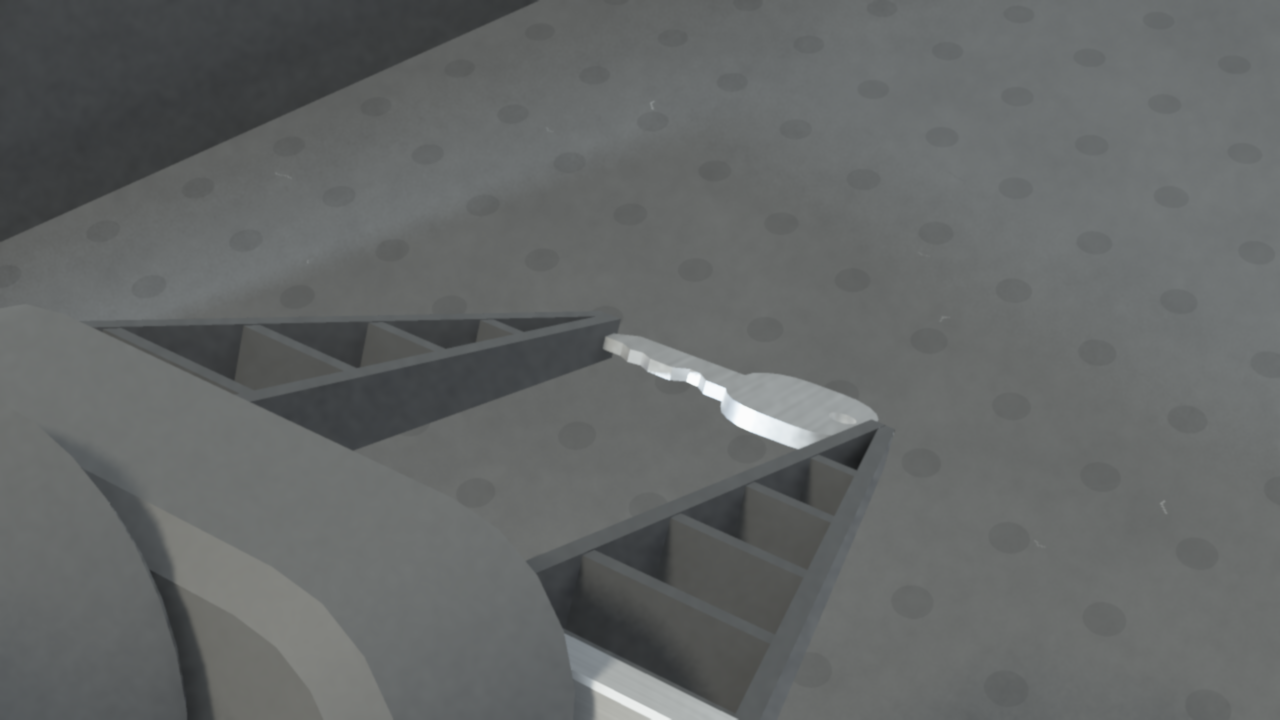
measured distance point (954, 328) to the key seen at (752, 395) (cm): 39.5
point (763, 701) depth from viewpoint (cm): 16.4
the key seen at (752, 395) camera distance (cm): 25.8
